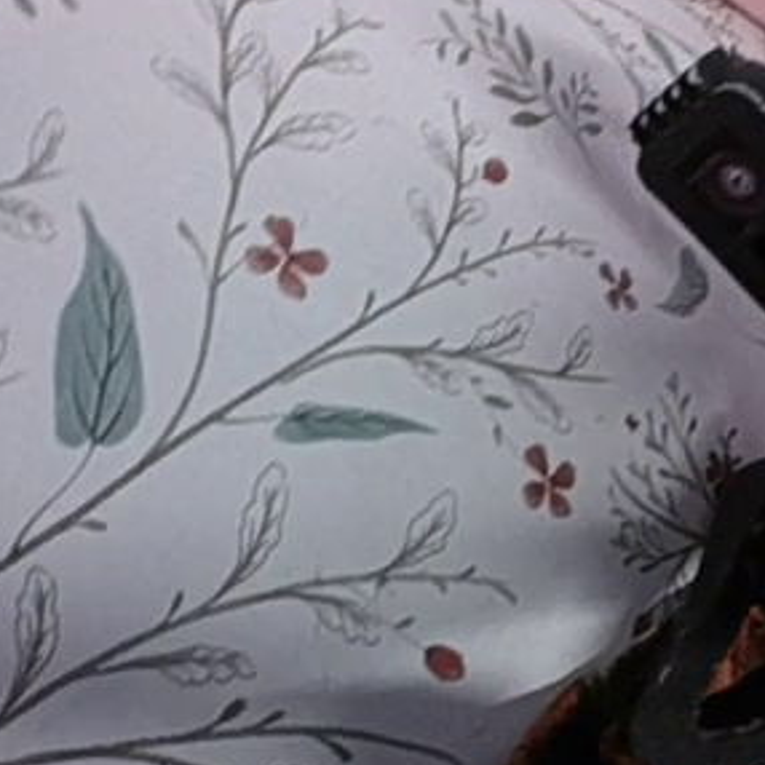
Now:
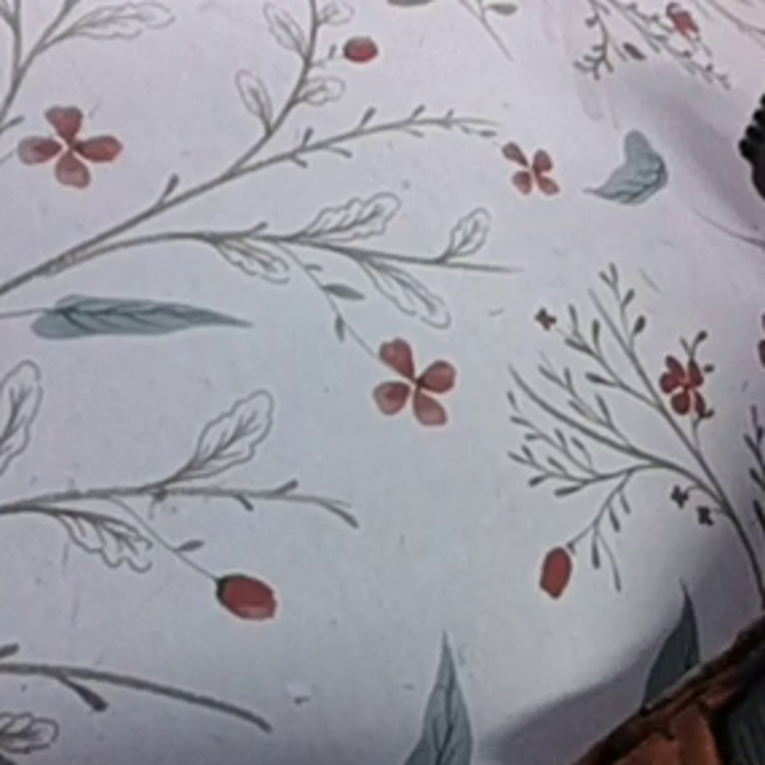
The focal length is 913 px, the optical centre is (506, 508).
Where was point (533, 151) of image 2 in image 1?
[619, 269]
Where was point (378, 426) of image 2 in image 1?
[526, 518]
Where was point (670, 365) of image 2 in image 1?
[712, 458]
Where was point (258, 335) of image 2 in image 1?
[442, 441]
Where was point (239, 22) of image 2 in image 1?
[404, 139]
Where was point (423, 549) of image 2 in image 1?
[558, 619]
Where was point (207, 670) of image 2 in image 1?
[420, 722]
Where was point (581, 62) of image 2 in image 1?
hidden
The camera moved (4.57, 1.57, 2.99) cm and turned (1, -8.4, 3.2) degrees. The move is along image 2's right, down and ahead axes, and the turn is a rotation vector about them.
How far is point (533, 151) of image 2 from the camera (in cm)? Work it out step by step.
Match in image 1: (619, 269)
Lens distortion: too large to triangulate
Estimated depth ≈ 16.4 cm
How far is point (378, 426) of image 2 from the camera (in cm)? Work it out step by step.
Match in image 1: (526, 518)
Lens distortion: small
With the camera's turn undone = (526, 518) rotated by (-1, 8.4, -3.2) degrees = (662, 529)
Parallax in x = 662 - 378 = 284 px
Pixels from centre = 662 - 506 = 156 px
Depth = (focal length * move right - pixels from centre * move ahead) / parallax = (913 * 4.57 - 156 * 2.99) / 284 = (4172.41 - 466.44) / 284 = 3705.97 / 284 = 13.0 cm
